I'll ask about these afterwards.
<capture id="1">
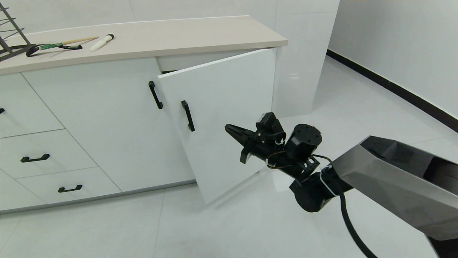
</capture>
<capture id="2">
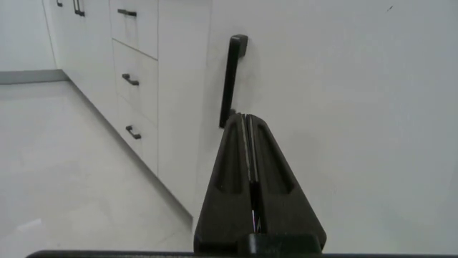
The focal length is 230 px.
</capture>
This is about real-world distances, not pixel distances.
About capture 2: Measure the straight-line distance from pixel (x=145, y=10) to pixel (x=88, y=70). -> 80.3 cm.
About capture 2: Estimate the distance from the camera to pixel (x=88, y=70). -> 128.3 cm.
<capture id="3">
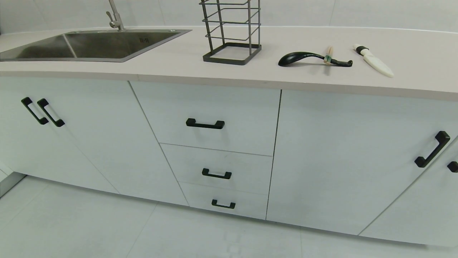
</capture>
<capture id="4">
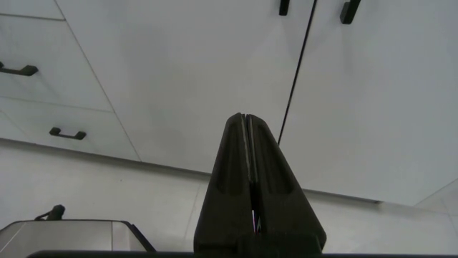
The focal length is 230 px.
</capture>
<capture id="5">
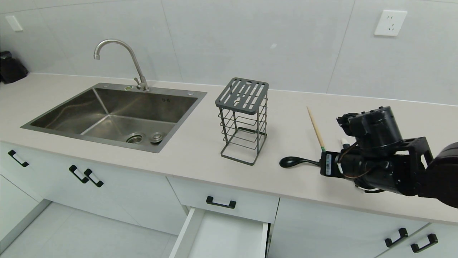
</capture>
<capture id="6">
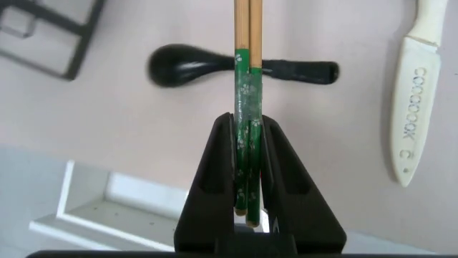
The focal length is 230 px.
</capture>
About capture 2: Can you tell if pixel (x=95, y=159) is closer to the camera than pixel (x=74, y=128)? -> Yes.
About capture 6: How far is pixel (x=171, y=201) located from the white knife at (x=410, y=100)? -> 60.4 cm.
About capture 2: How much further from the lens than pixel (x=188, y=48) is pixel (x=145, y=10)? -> 11.2 cm.
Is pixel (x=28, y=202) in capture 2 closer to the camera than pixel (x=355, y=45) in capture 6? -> No.
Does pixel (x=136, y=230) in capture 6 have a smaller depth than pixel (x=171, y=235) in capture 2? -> Yes.
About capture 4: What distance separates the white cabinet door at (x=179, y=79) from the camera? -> 45.8 cm.
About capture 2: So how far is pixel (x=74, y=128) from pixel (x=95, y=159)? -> 40.5 cm.
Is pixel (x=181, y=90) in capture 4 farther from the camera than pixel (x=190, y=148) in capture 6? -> Yes.
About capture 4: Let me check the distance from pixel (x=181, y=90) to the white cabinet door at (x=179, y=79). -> 2.9 cm.
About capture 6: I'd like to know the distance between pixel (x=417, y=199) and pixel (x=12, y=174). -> 167.9 cm.
